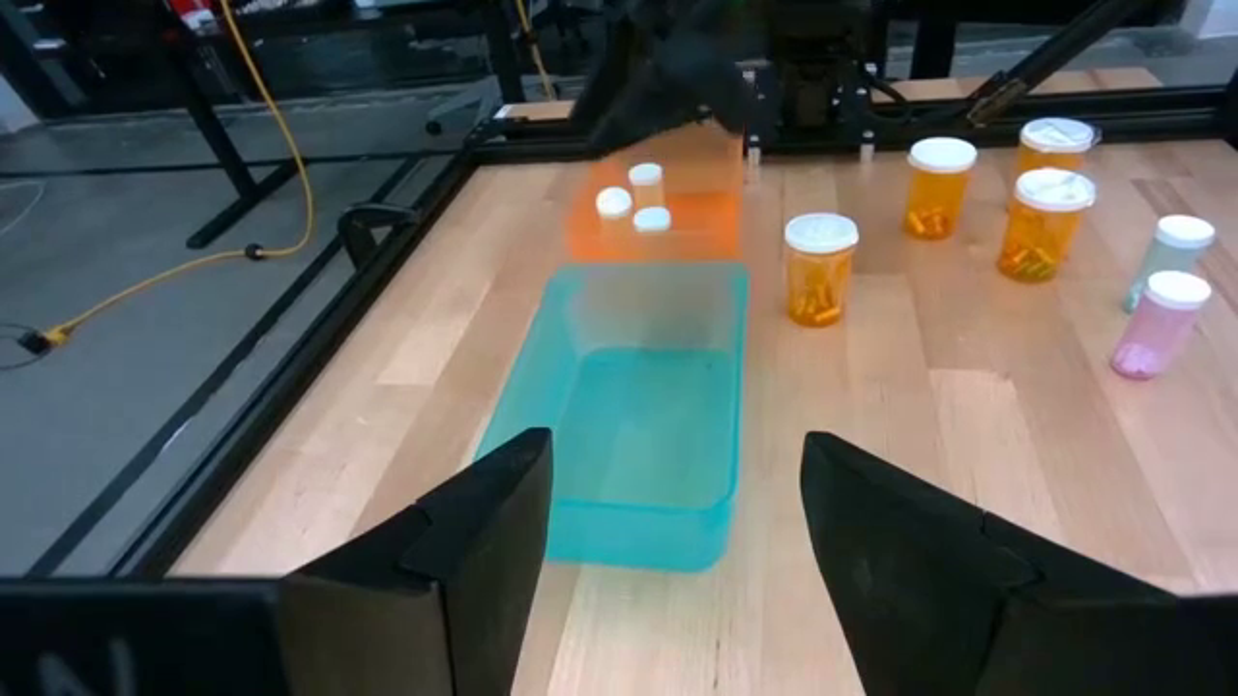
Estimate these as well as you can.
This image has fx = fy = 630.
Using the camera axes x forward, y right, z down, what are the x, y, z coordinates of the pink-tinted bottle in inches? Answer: 13.0, 11.6, -1.3
